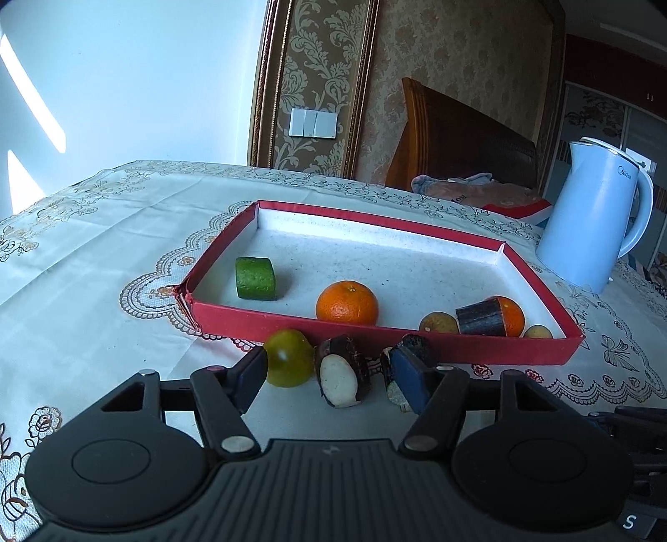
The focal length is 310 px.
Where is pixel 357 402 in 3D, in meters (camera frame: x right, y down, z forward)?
(0.015, 0.067, 0.157)

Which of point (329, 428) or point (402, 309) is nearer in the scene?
point (329, 428)

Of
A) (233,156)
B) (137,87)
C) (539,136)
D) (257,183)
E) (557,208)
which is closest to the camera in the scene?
(557,208)

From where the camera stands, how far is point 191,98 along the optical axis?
71.3 centimetres

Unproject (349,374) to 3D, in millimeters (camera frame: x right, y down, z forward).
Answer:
(10, 49, 153)

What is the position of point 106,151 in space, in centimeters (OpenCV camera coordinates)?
(-62.9, -35.3, 65.4)

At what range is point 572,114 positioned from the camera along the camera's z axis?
2.35 metres

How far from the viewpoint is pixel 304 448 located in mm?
58

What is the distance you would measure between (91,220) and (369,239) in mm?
372

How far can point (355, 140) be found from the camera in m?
1.06

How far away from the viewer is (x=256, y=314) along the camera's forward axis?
0.593 ft

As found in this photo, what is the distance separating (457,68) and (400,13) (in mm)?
492

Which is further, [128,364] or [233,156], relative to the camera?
[233,156]

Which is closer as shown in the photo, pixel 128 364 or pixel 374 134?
pixel 128 364

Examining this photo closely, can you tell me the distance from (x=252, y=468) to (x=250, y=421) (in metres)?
0.11

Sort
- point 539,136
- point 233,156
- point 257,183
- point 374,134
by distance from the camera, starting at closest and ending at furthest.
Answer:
point 257,183 < point 233,156 < point 374,134 < point 539,136

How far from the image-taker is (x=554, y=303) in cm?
25.2

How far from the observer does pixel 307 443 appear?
60 mm

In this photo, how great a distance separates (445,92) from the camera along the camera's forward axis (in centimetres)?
127.4

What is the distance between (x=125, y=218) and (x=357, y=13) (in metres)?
1.00

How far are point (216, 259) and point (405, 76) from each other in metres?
1.25

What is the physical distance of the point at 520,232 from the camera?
553 mm

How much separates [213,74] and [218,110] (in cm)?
11.3
